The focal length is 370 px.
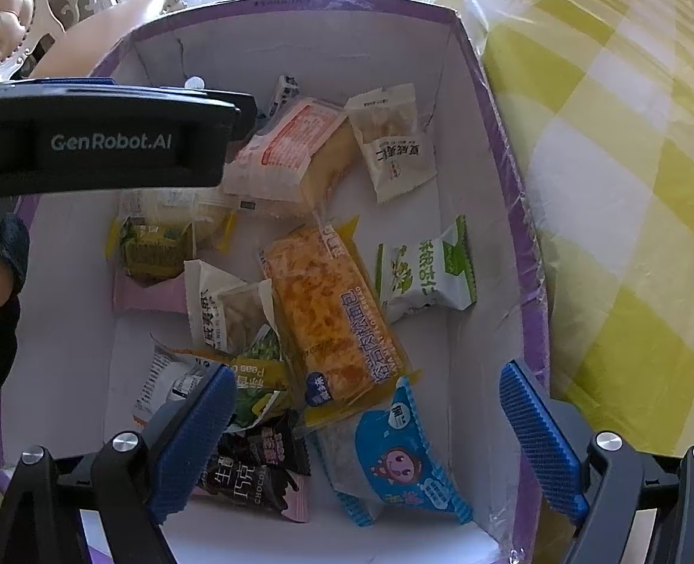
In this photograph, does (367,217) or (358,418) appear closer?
(358,418)

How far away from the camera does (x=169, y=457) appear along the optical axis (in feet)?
0.224

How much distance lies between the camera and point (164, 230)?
8.47 inches

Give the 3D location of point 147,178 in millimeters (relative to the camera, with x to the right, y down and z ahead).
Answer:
(-48, -24, 76)

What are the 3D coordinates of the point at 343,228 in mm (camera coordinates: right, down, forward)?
(-2, -35, 239)

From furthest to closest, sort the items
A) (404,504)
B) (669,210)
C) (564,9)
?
(564,9) → (404,504) → (669,210)

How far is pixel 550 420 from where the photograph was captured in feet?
0.247

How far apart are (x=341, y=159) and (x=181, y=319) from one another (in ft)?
0.510

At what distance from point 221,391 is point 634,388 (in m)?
0.138

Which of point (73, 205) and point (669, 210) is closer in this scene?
point (669, 210)

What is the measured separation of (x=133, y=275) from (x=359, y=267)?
0.502 feet

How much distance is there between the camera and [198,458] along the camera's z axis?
0.264 feet

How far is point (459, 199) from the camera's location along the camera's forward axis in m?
0.225

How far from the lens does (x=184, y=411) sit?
0.083 meters

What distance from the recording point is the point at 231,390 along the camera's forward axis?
105 mm

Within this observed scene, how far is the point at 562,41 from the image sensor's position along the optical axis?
16.1cm

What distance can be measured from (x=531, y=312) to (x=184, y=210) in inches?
8.41
